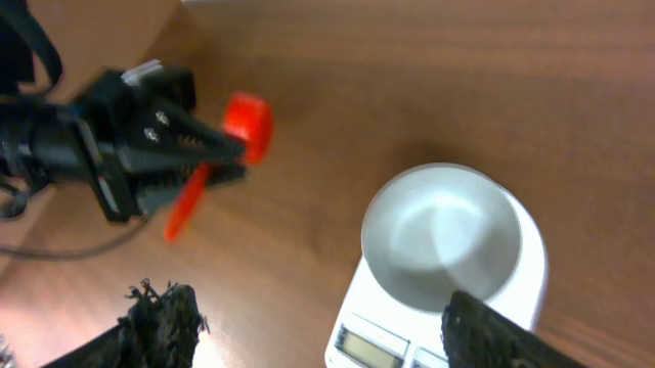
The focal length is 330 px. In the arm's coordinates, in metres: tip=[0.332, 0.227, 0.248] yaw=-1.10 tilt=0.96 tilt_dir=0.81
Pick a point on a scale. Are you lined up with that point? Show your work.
Scale: at (385, 336)
Where the gripper would land, going straight down: (444, 334)
Error right in the image ~ -0.049 m
Error up in the image ~ -0.002 m
Image right, in the arm's axes = (cos(yaw), sin(yaw)) = (cos(-1.10), sin(-1.10)) = (0.454, -0.891)
Image up, in the arm's axes = (-sin(yaw), cos(yaw)) = (0.891, 0.454)
Move = error right * image right + error up * image up = -0.049 * (0.454, -0.891) + (-0.002) * (0.891, 0.454) = (-0.024, 0.043) m
New position = tip + move = (0.332, 0.227) + (-0.024, 0.043) = (0.308, 0.270) m
Length of the move = sqrt((-0.024)**2 + 0.043**2) = 0.049 m
Lined up (within 0.02 m)? 0.049 >= 0.02, so no
